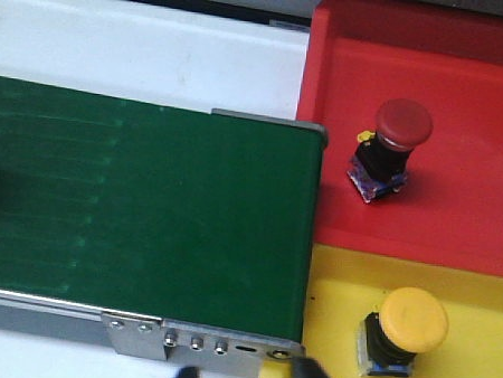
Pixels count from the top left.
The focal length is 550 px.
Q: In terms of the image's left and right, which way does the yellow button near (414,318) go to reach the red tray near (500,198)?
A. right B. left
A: A
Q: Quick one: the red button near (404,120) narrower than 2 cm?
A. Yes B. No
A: B
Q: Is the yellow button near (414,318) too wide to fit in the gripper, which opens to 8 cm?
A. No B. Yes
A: A
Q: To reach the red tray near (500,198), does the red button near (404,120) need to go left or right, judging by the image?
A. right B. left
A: A
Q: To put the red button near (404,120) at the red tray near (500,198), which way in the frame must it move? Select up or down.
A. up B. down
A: B
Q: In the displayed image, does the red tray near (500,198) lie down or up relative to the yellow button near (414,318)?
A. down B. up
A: B
